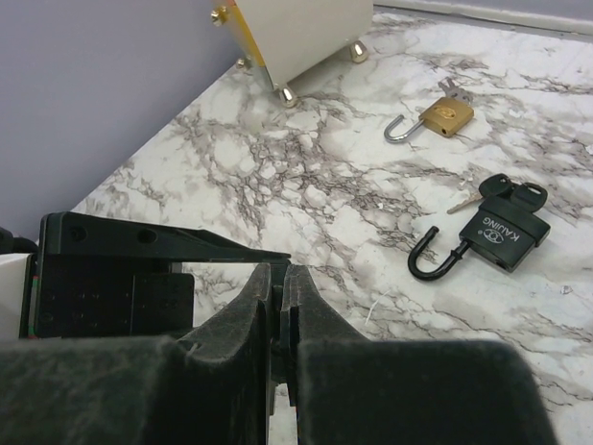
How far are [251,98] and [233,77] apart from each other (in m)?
0.096

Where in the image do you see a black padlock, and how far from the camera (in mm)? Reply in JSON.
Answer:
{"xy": [499, 233], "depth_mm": 318}

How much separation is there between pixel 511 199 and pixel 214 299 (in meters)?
0.321

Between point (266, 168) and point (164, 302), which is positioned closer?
point (164, 302)

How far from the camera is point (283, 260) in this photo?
0.216m

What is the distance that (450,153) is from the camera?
1.367ft

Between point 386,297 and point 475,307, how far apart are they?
7.7 cm

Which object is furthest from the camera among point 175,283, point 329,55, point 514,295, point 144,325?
point 329,55

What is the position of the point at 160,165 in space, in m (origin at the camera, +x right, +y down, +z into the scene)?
(-0.225, -0.094, 0.626)

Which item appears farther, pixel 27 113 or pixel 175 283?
pixel 27 113

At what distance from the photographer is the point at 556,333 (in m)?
0.285

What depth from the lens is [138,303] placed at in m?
0.223

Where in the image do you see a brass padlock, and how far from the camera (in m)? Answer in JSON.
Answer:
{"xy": [441, 116], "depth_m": 0.429}

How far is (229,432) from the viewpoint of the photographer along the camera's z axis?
2.20 inches

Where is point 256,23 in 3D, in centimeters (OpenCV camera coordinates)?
(-4.7, -23.3, 44.2)

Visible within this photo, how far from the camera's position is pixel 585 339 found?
27.6 cm

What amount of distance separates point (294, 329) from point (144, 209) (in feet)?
1.805

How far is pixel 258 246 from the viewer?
0.449 metres

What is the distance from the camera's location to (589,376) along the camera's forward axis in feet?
0.864
